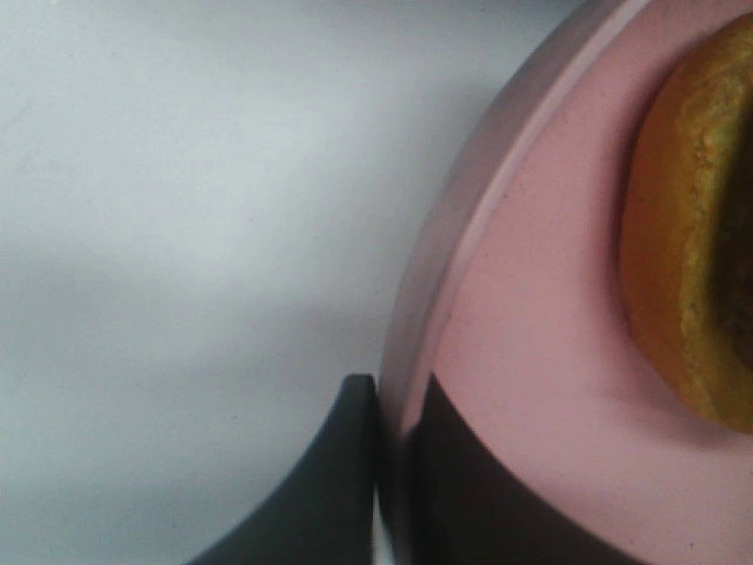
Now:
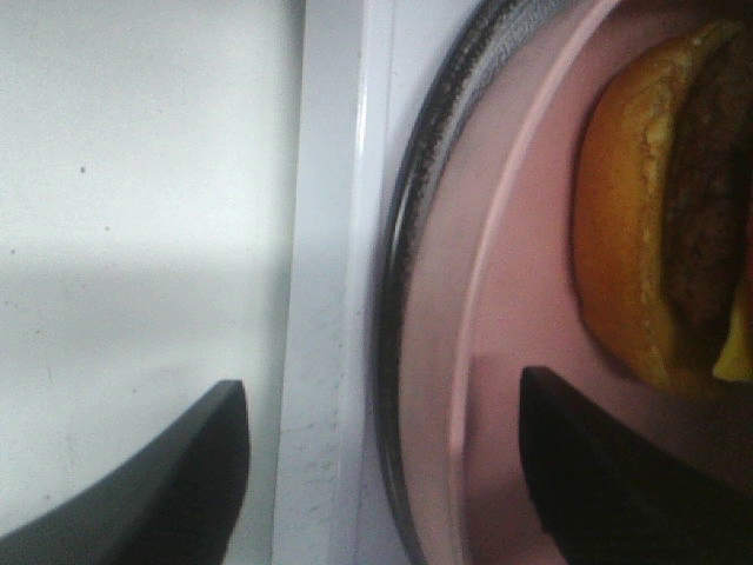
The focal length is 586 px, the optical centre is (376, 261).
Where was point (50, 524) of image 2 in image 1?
on the gripper
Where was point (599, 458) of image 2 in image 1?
on the gripper
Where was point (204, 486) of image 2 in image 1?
on the gripper
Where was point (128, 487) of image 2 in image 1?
on the gripper
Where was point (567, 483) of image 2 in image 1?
on the gripper
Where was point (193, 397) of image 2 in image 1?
on the gripper
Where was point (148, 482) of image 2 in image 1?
on the gripper
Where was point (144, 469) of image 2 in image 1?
on the gripper
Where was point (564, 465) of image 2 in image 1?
on the gripper
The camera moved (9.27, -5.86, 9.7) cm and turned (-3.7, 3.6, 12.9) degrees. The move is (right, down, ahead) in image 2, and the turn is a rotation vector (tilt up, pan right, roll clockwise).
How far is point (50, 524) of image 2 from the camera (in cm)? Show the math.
Same point in image 1: it moves with the camera, so can't triangulate
Estimated depth ~ 6.4 cm
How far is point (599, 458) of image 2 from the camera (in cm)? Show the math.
Same point in image 1: it moves with the camera, so can't triangulate
Estimated depth ~ 8.8 cm
